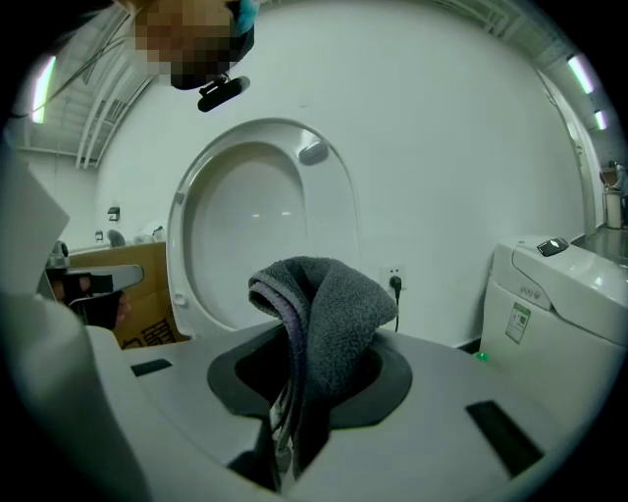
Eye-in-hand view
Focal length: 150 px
> Estimate how far from the lens the cloth located at (323, 315) is. I need it in centimeters. Use a full sentence.
The camera is separated from the cloth located at (323, 315) by 7.4 cm.
> is the point at (385, 186) closer than 70 cm to the camera
Yes
> Please report the distance between the lens and the point at (323, 292). I need it in centimeters. Use a full sentence.
The depth of the point at (323, 292) is 8.4 cm.
> dist the point at (185, 196) to the cloth located at (323, 315)? I need it in centimeters. Use a full sentence.
A string stretched from the point at (185, 196) to the cloth located at (323, 315) would measure 32.1 cm.
> Compute the depth of the point at (303, 232) in camera coordinates. I need it in centimeters. Use a full sentence.
The depth at the point at (303, 232) is 18.9 cm.
> Between the point at (178, 273) and the point at (432, 218), which is further from where the shot was taken? Use a full sentence.
Comparing the point at (178, 273) and the point at (432, 218), the more distant object is the point at (432, 218).
> Where along the depth axis is the point at (265, 134), counting from the camera? I need it in centimeters. Use a full sentence.
The picture puts the point at (265, 134) at a depth of 19.3 cm.
